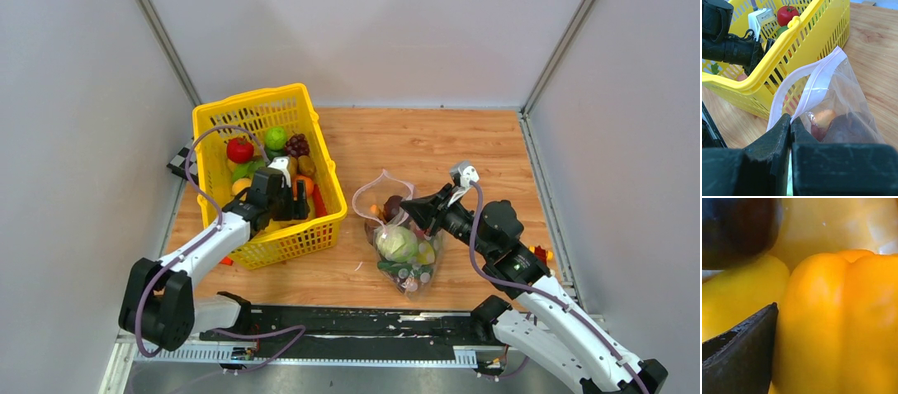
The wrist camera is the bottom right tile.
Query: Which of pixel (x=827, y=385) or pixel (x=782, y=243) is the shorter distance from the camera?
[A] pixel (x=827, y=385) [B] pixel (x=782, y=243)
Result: [A] pixel (x=827, y=385)
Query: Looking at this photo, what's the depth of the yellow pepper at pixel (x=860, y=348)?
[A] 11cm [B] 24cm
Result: [A] 11cm
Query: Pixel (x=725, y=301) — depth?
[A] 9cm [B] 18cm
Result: [B] 18cm
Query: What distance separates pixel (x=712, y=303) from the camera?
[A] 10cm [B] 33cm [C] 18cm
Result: [C] 18cm
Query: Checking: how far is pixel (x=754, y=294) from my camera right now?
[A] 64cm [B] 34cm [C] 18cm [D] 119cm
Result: [C] 18cm
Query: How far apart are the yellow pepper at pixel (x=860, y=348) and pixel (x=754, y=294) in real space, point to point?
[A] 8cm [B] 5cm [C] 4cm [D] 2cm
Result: [A] 8cm
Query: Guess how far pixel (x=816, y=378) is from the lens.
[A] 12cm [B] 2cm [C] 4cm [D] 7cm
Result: [A] 12cm
